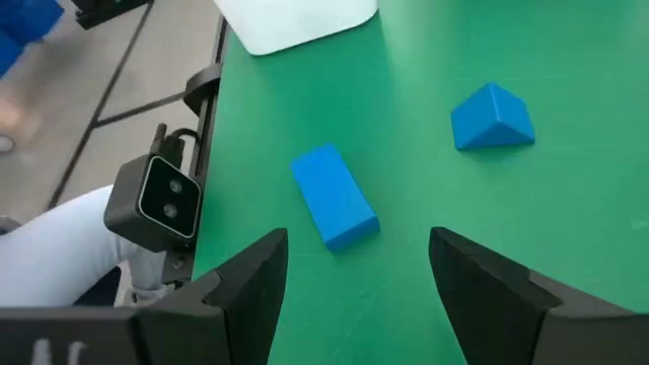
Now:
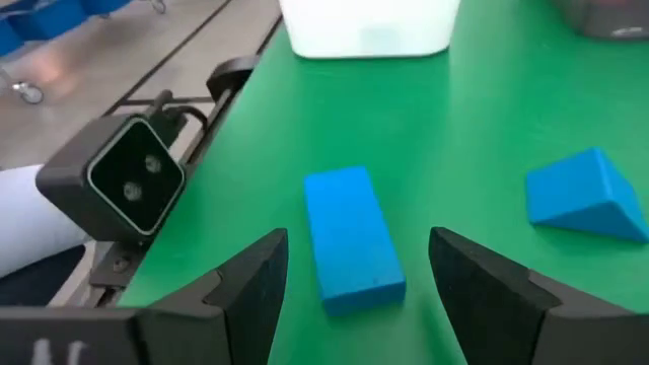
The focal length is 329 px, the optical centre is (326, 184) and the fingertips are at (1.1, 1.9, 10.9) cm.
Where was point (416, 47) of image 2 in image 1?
[350, 20]
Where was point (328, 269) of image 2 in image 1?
[323, 223]
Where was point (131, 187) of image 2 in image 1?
[168, 207]
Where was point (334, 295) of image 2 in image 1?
[331, 238]
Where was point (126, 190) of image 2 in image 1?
[165, 210]
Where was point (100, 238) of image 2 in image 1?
[158, 250]
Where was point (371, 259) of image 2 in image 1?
[350, 207]
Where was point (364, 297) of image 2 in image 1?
[351, 234]
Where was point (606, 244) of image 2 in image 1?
[509, 150]
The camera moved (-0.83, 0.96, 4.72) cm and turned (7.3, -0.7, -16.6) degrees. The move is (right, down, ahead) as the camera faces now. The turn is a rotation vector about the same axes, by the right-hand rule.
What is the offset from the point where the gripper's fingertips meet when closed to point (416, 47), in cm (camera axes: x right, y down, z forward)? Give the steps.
Match in image 1: (350, 20)
Lens distortion: small
Without the rotation = (350, 20) rotated by (-7.3, 0.7, 16.6) degrees = (390, 82)
Parallax in y = 82 - 47 = 35 px
Pixels from centre = 82 - 184 = -102 px
Depth = (focal length * move down - pixels from centre * move ahead) / parallax = (329 * 0.96 - (-102) * 4.72) / 35 = (315.84 - (-481.44)) / 35 = 797.28 / 35 = 22.8 cm
Right of the camera = (x - centre x) * depth / focal length = (416 - 326) * 22.8 / 329 = 6.2 cm
Down from the camera = (y - centre y) * depth / focal length = (47 - 184) * 22.8 / 329 = -9.5 cm
From the fingertips = (right, down, depth) - fingertips = (6.2, -9.5, 22.8) - (1.1, 1.9, 10.9) = (5.1, -11.4, 11.9) cm
Would closing now pinch that exact spot? no
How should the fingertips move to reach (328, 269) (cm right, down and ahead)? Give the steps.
Match in image 1: (323, 223)
Lens distortion: small
Without the rotation = (323, 223) rotated by (-7.3, 0.7, 16.6) degrees = (310, 264)
Parallax in x = 310 - 328 = -18 px
Pixels from centre = 310 - 326 = -16 px
Depth = (focal length * move right - pixels from centre * move ahead) / parallax = (329 * (-0.83) - (-16) * 4.72) / (-18) = (-273.07 - (-75.52)) / (-18) = -197.55 / (-18) = 11.0 cm
Right of the camera = (x - centre x) * depth / focal length = (328 - 326) * 11.0 / 329 = 0.1 cm
Down from the camera = (y - centre y) * depth / focal length = (269 - 184) * 11.0 / 329 = 2.8 cm
From the fingertips = (right, down, depth) - fingertips = (0.1, 2.8, 11.0) - (1.1, 1.9, 10.9) = (-1.0, 0.9, 0.1) cm
Would closing now pinch that exact spot? yes
